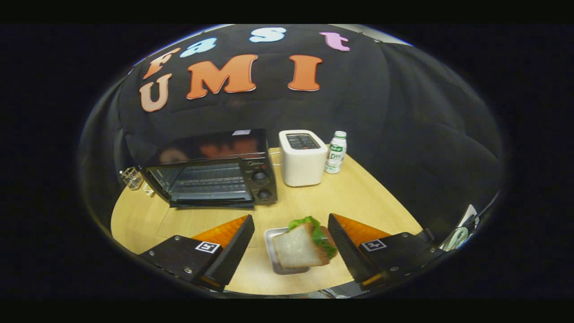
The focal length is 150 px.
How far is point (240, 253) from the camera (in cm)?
9.6
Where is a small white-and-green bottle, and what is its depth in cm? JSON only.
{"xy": [337, 152], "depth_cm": 46.3}
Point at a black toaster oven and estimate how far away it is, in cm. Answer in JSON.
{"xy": [210, 172], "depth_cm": 45.7}
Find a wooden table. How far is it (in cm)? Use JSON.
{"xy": [358, 198], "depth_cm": 41.8}
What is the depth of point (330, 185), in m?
0.471
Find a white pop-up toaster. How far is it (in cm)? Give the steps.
Location: (303, 158)
Opposite edges: (281, 159), (327, 155)
Size in the image = √((327 − 281)² + (159 − 155)²) = 46 px
Real size ≈ 12.7 cm
Depth = focal length × real size ÷ size in the image = 150 × 12.7 ÷ 46 = 41.4 cm
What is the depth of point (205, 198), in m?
0.360
